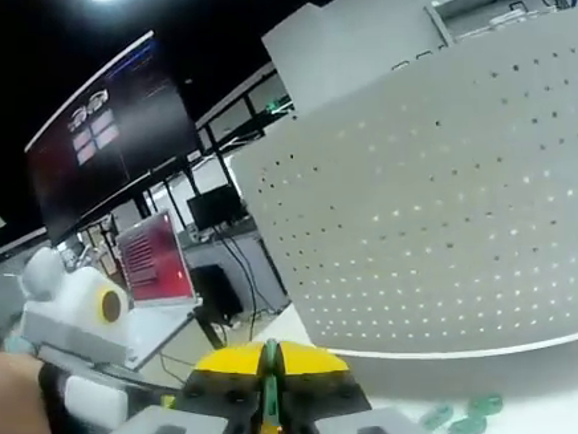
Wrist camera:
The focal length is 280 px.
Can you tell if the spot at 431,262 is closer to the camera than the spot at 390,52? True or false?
True.
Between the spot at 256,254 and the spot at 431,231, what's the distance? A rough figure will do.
Approximately 2.3 meters.
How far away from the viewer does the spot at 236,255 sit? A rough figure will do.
Approximately 2.6 meters.
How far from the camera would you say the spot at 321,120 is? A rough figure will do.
Approximately 0.3 meters.
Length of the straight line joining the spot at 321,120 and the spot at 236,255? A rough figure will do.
Approximately 2.4 meters.
